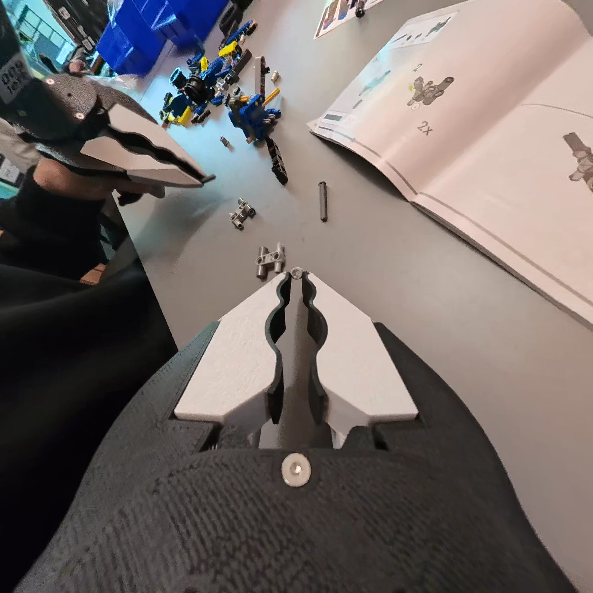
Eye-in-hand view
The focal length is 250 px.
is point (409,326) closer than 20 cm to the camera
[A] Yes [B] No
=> A
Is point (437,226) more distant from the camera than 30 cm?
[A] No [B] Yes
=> A
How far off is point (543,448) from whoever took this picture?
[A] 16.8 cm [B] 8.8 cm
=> B
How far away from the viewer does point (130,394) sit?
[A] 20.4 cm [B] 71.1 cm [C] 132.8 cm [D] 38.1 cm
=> A
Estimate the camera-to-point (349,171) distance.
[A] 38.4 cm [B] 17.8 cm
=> B
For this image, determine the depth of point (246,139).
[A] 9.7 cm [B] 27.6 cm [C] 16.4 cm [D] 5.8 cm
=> B
